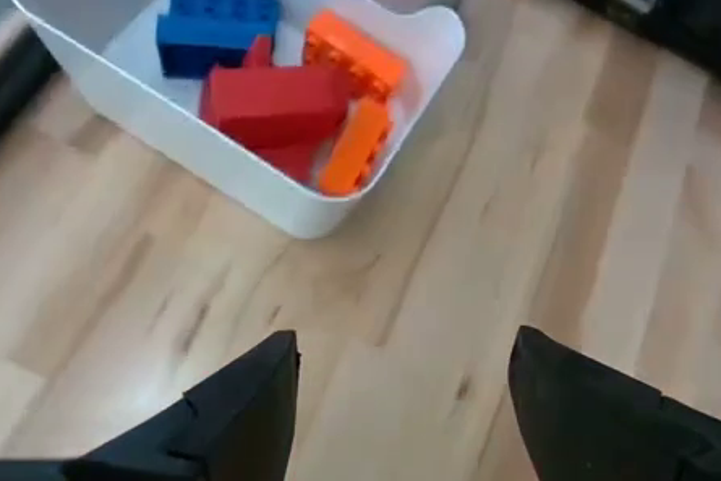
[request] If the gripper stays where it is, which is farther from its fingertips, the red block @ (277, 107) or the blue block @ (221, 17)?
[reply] blue block
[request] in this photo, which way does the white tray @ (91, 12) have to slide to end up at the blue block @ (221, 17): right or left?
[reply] right
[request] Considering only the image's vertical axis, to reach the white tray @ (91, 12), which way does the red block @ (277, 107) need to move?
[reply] up
